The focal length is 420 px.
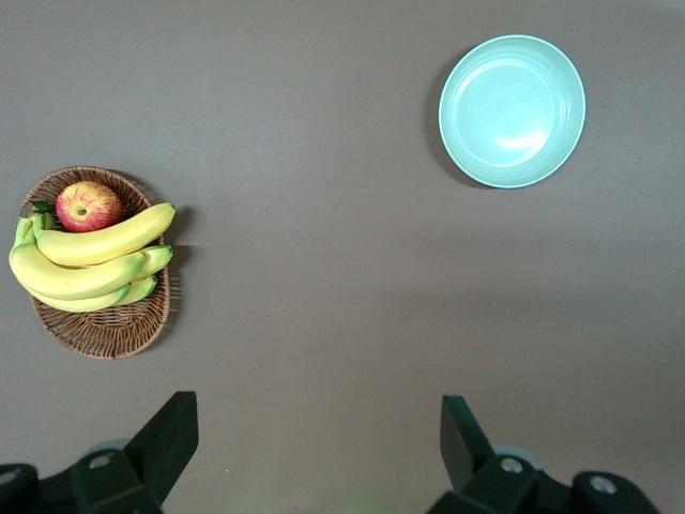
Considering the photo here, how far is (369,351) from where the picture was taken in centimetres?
64.0

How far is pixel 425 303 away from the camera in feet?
2.054

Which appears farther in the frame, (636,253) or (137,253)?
(636,253)

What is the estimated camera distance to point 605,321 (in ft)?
2.072

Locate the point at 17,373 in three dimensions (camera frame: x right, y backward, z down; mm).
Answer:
(-515, -646, 175)

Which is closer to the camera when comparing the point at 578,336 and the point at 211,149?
the point at 211,149

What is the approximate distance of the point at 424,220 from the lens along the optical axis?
0.604 meters

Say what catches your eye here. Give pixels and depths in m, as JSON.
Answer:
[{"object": "brown wicker basket", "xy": [101, 320], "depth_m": 0.619}]

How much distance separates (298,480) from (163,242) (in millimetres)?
438

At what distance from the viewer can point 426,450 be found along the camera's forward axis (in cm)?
67.0

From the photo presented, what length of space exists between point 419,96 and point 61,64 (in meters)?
0.494

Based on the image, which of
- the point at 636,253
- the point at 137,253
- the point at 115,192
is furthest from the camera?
the point at 636,253

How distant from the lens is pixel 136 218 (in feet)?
1.754

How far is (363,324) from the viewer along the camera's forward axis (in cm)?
63.2

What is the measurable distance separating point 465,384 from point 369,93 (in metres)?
0.460

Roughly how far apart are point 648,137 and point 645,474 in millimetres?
537

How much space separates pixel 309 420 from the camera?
2.168ft

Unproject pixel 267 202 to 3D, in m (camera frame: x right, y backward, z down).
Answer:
(-0.114, -0.600, -0.085)
